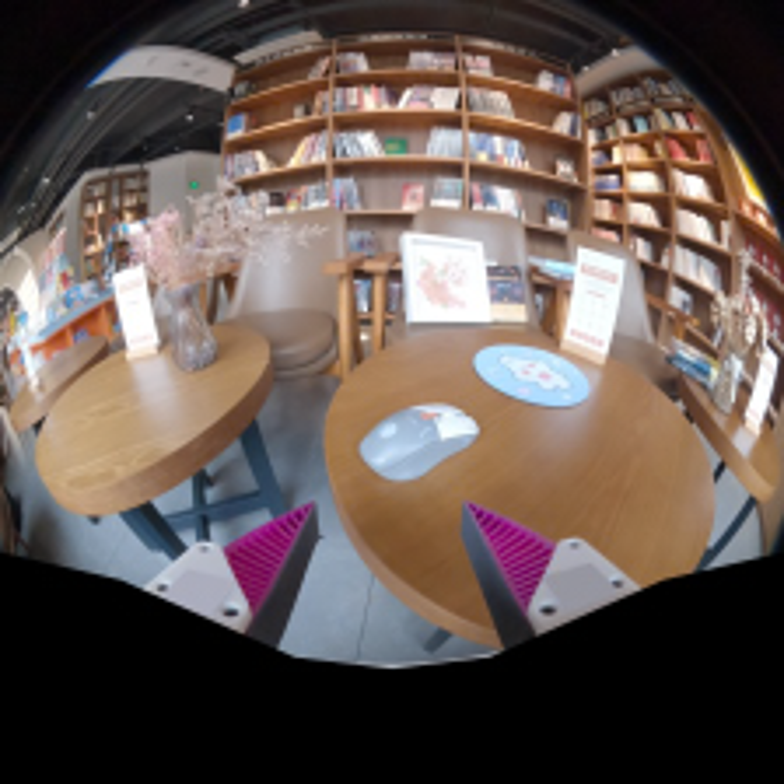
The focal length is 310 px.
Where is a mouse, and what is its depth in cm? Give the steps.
Pixel: (407, 446)
Edges: (399, 409), (433, 462)
Size in pixels = √((433 - 399)² + (462 - 409)²) = 63 px
Actual size ≈ 6.2 cm
Depth = focal length · actual size / size in pixels = 310 · 6.2 / 63 = 30.5 cm
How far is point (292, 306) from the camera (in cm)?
111.2
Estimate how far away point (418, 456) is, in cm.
27.8
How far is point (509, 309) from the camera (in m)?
0.975
